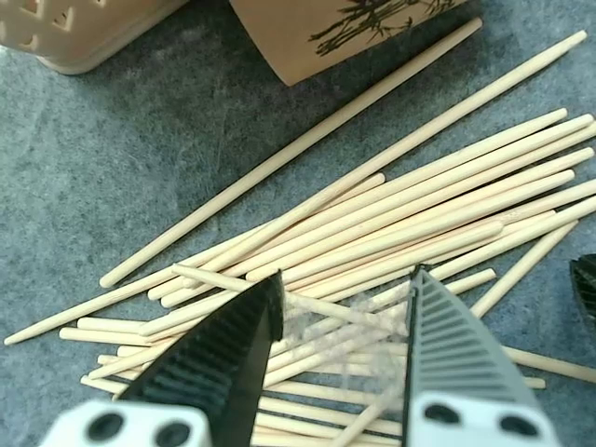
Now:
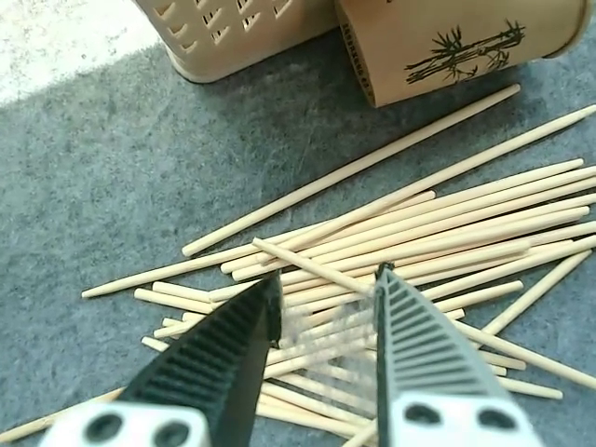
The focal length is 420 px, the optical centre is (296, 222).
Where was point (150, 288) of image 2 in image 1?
[76, 325]
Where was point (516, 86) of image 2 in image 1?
[476, 20]
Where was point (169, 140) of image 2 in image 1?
[57, 152]
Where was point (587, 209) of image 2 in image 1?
[571, 173]
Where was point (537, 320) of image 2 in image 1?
[516, 305]
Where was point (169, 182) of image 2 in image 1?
[69, 204]
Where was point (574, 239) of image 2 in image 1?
[556, 210]
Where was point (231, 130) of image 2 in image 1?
[127, 130]
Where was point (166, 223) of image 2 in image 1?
[76, 251]
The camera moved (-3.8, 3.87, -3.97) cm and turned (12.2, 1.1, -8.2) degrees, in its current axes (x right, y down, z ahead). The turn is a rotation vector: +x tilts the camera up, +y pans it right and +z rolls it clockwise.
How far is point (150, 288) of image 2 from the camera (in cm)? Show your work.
Match in image 1: (76, 325)
Lens distortion: small
With the camera's turn undone = (76, 325) rotated by (-12.2, -1.1, 8.2) degrees = (29, 391)
Parallax in x = 29 − 150 = -121 px
Pixels from centre = 29 − 296 = -267 px
Depth = (focal length × move right − pixels from centre × move ahead) ÷ parallax = (420 × (-3.8) − (-267) × (-3.97)) ÷ (-121) = (-1596 − 1059.99) ÷ (-121) = -2655.99 ÷ (-121) = 22.0 cm
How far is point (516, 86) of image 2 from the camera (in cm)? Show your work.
Match in image 1: (476, 20)
Lens distortion: small
With the camera's turn undone = (476, 20) rotated by (-12.2, -1.1, 8.2) degrees = (474, 146)
Parallax in y = 146 − 86 = 60 px
Pixels from centre = 146 − 222 = -76 px
Depth = (focal length × move down − pixels from centre × move ahead) ÷ parallax = (420 × 3.87 − (-76) × (-3.97)) ÷ 60 = (1625.4 − 301.72) ÷ 60 = 1323.68 ÷ 60 = 22.1 cm
